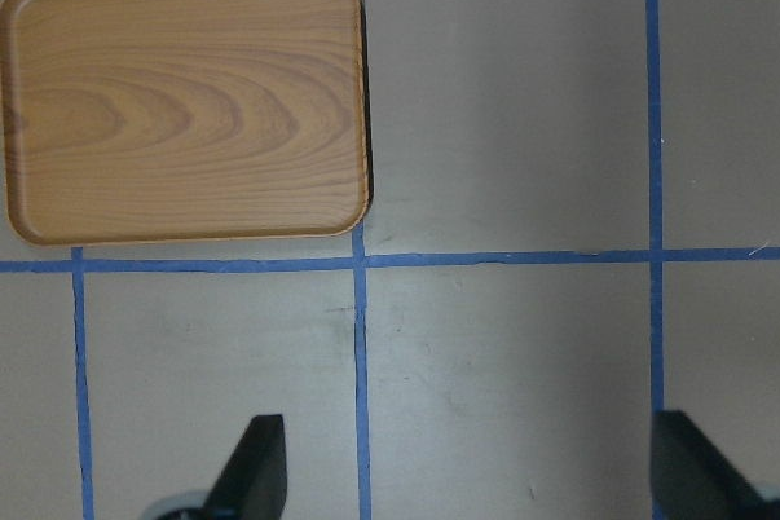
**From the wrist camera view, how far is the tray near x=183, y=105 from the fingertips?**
It measures 42.2 cm.

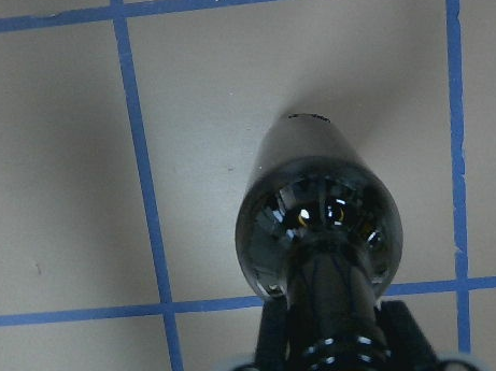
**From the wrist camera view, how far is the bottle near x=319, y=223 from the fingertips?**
It measures 4.5 cm.

